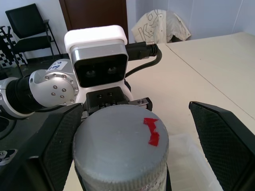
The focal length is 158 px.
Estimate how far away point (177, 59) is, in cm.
56.3
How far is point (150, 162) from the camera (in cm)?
6.6
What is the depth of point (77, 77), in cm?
13.3
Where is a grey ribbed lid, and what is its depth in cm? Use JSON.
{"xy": [121, 153], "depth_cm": 7.0}
